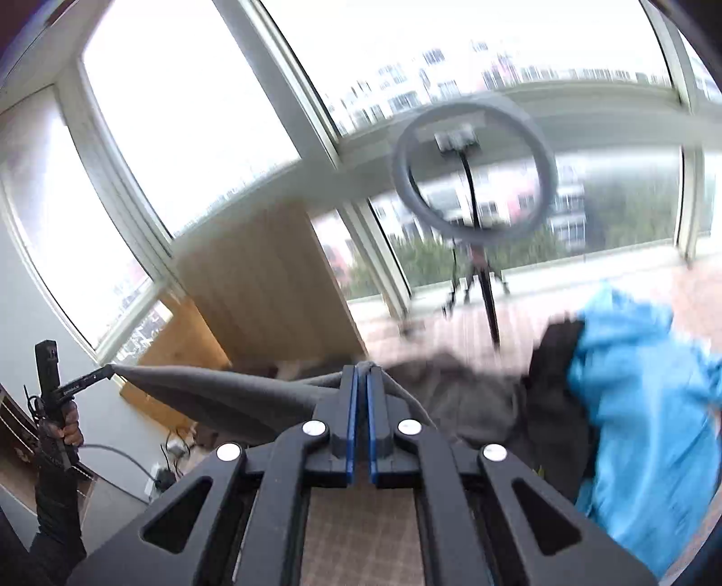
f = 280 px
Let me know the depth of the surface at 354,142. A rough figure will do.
It's roughly 0.52 m from the lens.
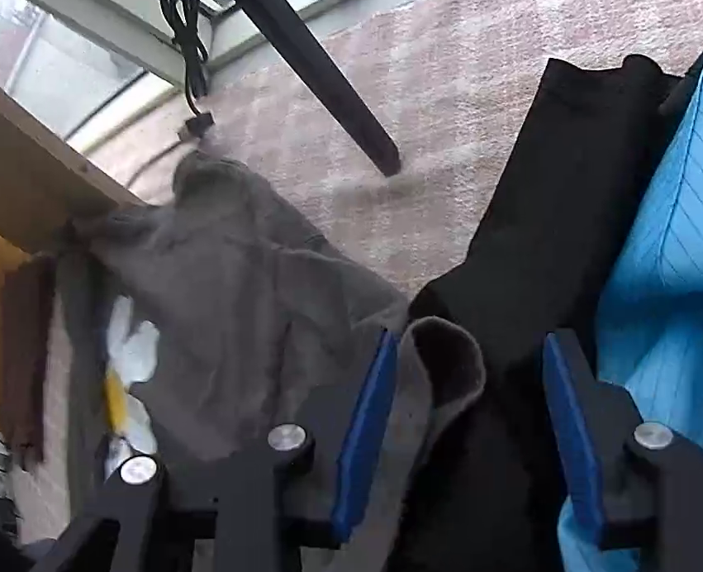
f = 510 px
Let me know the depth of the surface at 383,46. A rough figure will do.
It's roughly 0.30 m from the lens.
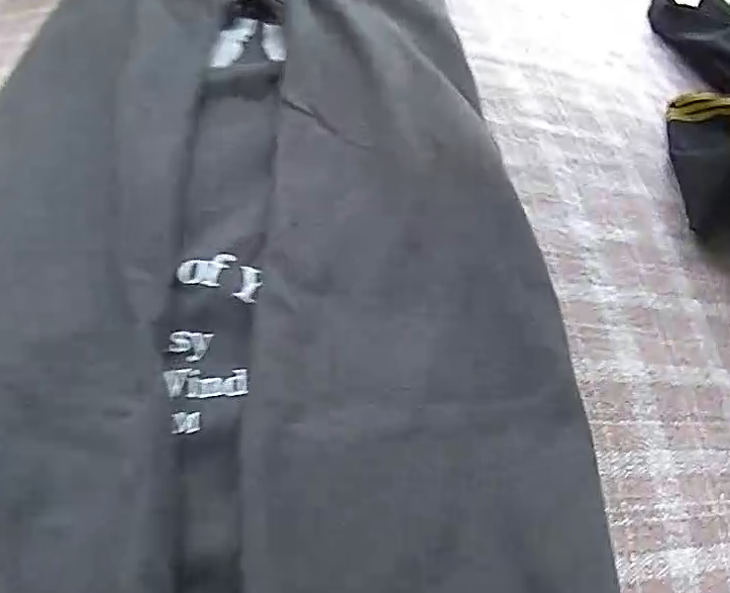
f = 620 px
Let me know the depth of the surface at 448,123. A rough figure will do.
It's roughly 0.27 m from the lens.
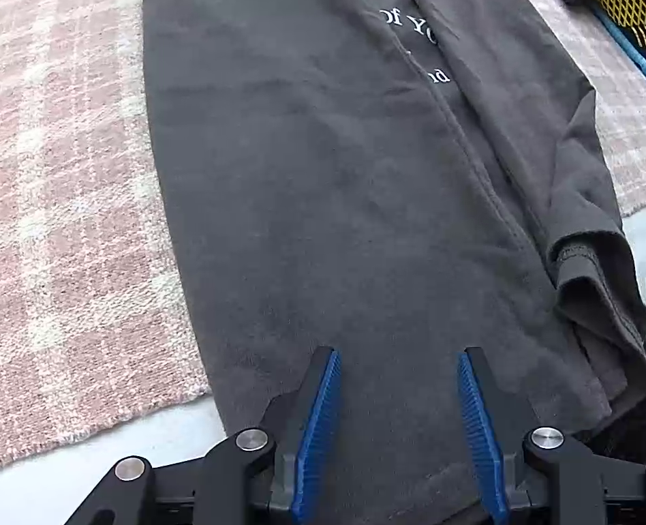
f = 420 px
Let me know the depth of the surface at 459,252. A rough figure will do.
It's roughly 0.15 m from the lens.
